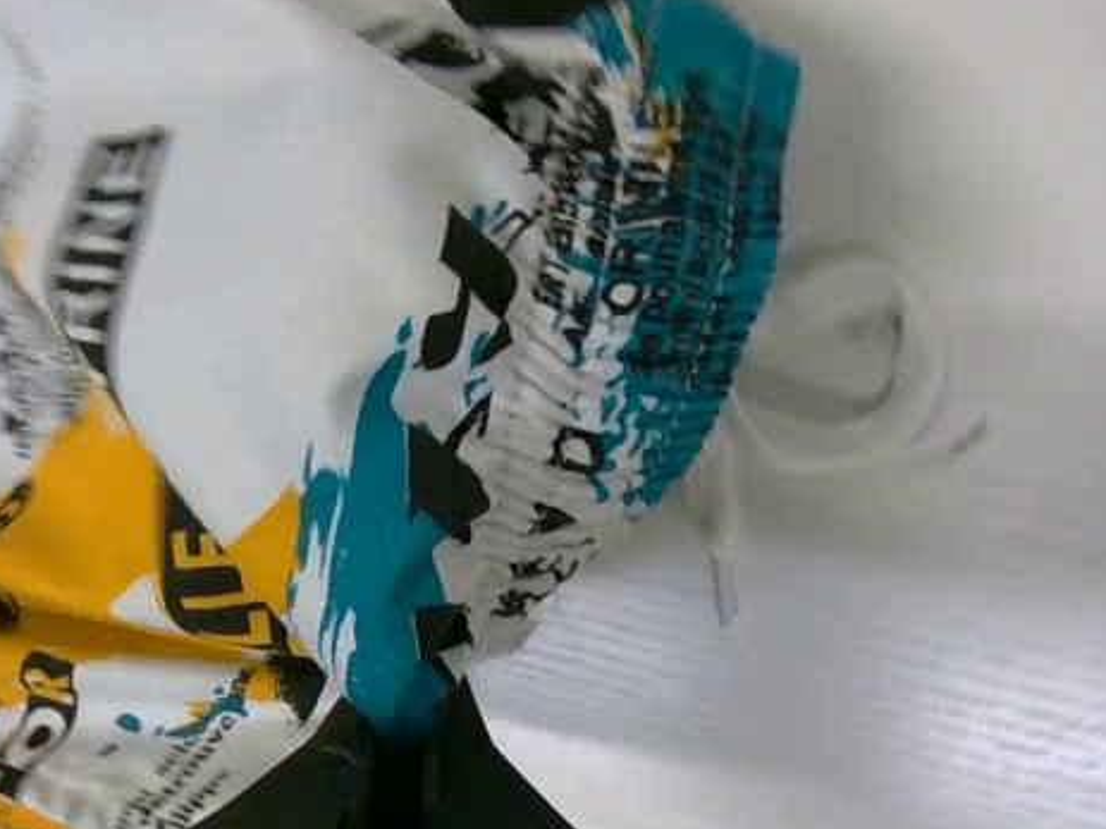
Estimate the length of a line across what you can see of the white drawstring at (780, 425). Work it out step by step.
Actual span ≈ 5.2 cm
Endpoints: (684, 496), (937, 312)
Apparent span = √((937 − 684)² + (496 − 312)²) = 313 px
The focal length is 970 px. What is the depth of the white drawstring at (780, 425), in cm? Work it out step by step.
Depth = focal length × actual span ÷ apparent span = 970 × 5.2 ÷ 313 = 16.1 cm
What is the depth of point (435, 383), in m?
0.130
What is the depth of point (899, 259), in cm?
15.5
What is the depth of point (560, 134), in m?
0.136
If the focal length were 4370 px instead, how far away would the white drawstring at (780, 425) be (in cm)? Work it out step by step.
Depth = focal length × actual span ÷ apparent span = 4370 × 5.2 ÷ 313 = 72.6 cm
